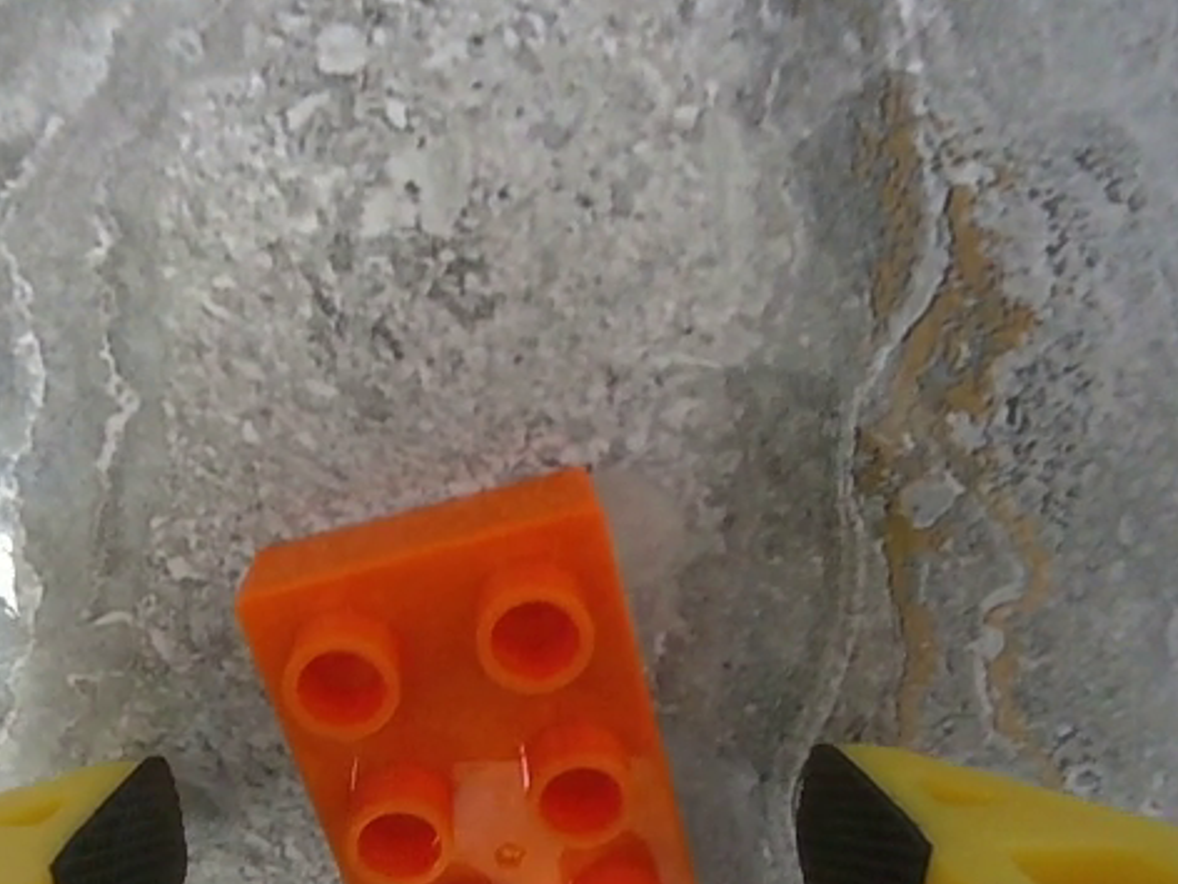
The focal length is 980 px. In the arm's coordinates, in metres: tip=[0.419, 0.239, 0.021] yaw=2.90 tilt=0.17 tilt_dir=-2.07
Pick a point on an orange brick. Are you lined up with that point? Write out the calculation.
Orange brick: pixel (475, 727)
Spot straight below the gripper: (488, 797)
Offset right in the picture ≈ -0.001 m
Offset up in the picture ≈ 0.012 m
Picture right, in the arm's axes = (cos(yaw), sin(yaw)) = (cos(2.90), sin(2.90)) = (-0.971, 0.239)
Picture up, in the arm's axes = (-sin(yaw), cos(yaw)) = (-0.239, -0.971)
Move = offset right × picture right + offset up × picture up = -0.001 × (-0.971, 0.239) + 0.012 × (-0.239, -0.971) = (-0.002, -0.012) m
New position = tip + move = (0.419, 0.239) + (-0.002, -0.012) = (0.417, 0.227) m
Distance to move = √((-0.002)² + (-0.012)²) = 0.012 m
Lined up (within 0.02 m)? 0.012 < 0.02, so yes
